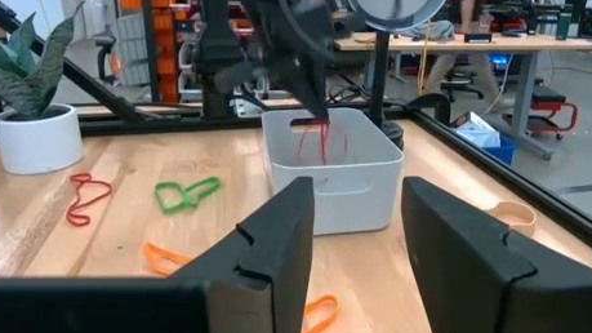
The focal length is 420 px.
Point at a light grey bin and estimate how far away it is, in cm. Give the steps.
Location: (357, 178)
Endpoints: (270, 173), (400, 169)
Size in the image = √((400 − 270)² + (173 − 169)²) = 130 px
Actual size ≈ 13.1 cm
Distance from the camera = focal length × actual size ÷ size in the image = 420 × 13.1 ÷ 130 = 42.3 cm
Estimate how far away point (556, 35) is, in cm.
285.4
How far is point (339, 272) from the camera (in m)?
0.377
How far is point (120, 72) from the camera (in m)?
2.874
